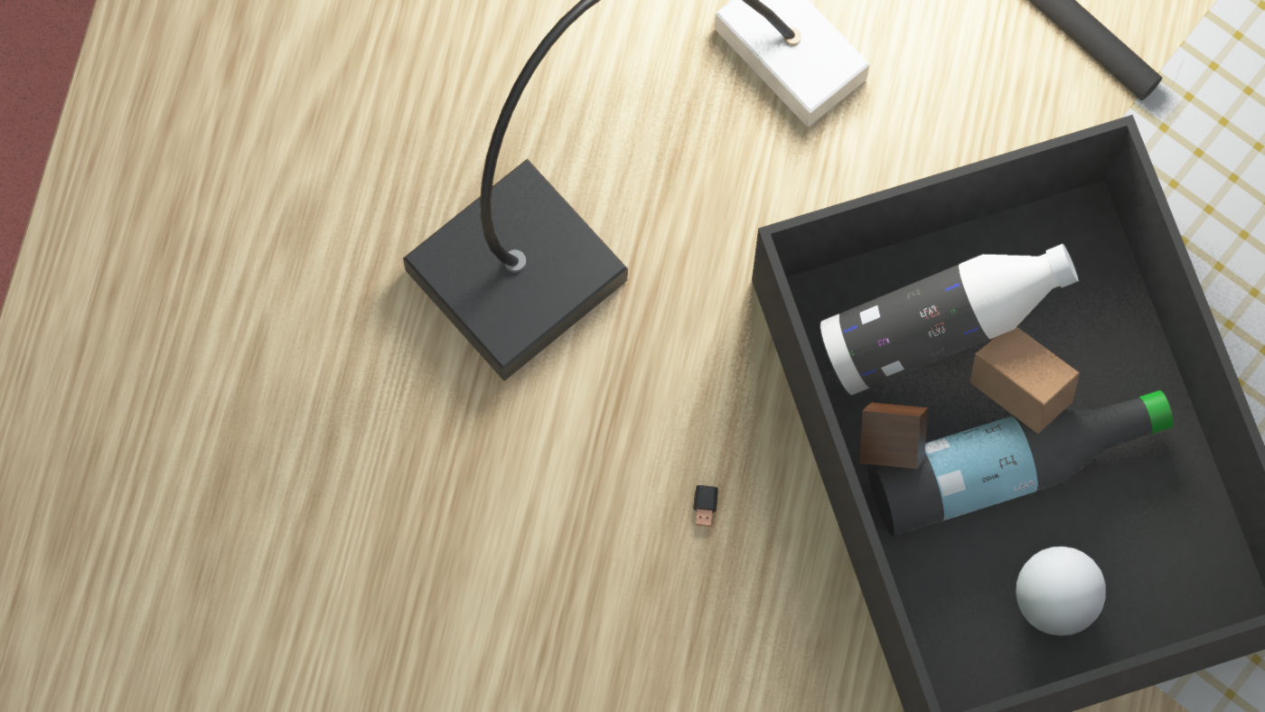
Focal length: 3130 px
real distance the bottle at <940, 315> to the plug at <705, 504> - 0.2 meters
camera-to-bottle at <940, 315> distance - 2.3 meters
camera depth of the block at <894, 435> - 2.3 meters
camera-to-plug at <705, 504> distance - 2.4 meters
